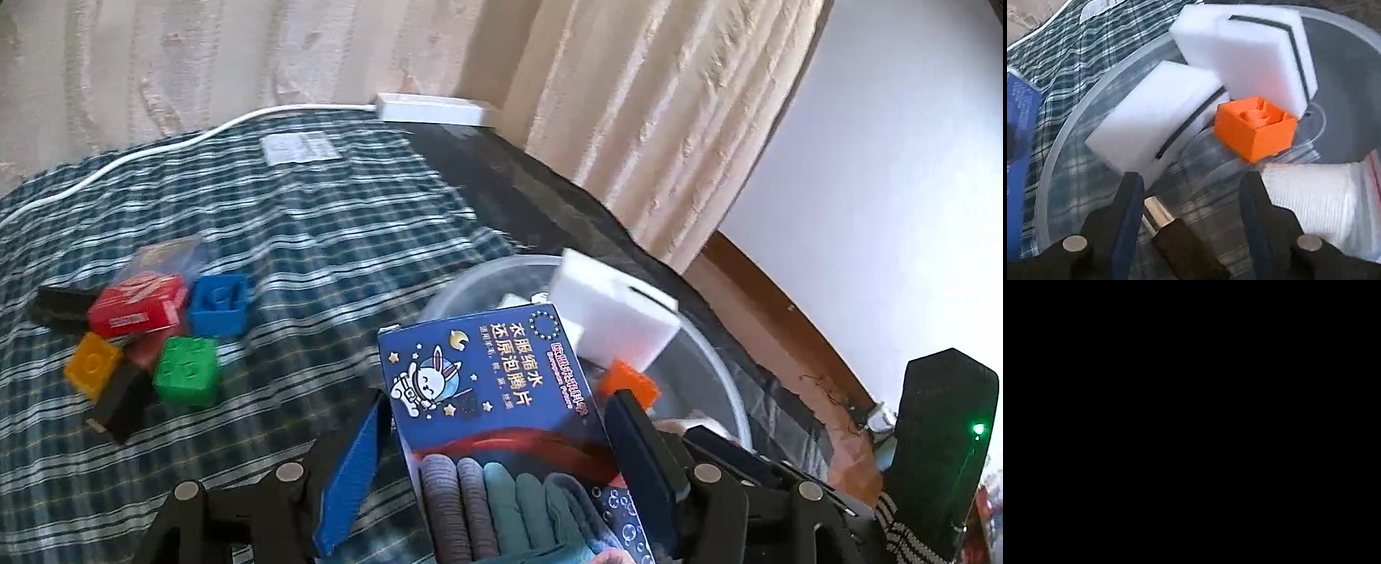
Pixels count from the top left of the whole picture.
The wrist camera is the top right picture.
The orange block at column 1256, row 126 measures 0.045 metres across.
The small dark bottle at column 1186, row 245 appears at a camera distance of 0.140 metres.
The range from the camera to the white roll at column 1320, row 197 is 0.115 metres.
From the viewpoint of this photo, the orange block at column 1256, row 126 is 0.163 metres away.
